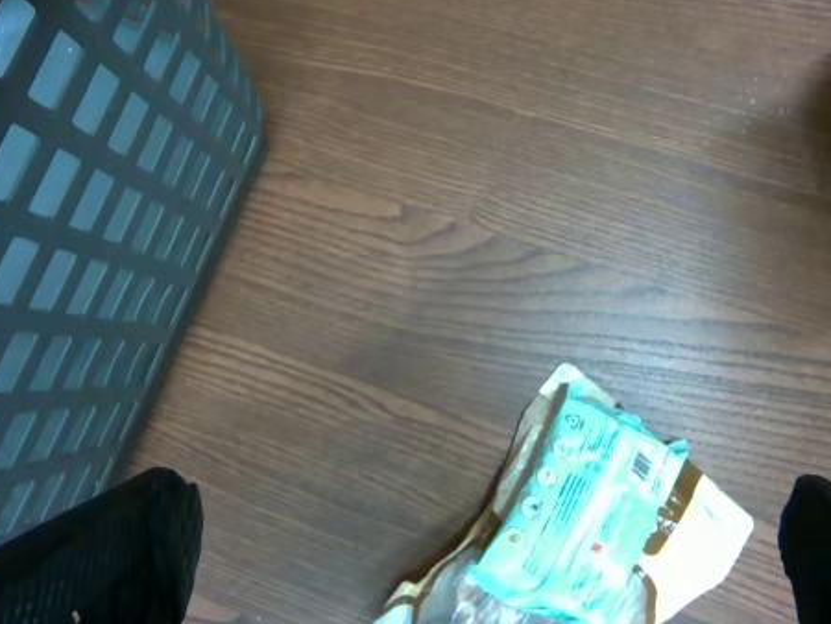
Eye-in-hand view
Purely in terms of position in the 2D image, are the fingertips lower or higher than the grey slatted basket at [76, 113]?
Lower.
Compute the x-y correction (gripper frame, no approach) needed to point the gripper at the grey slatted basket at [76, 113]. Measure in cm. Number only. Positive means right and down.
-15.3, -3.4
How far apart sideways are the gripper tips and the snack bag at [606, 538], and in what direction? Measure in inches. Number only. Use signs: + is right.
+2.8
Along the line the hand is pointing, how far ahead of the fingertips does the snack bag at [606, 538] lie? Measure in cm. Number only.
16.8
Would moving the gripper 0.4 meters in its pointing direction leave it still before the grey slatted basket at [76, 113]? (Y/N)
N.
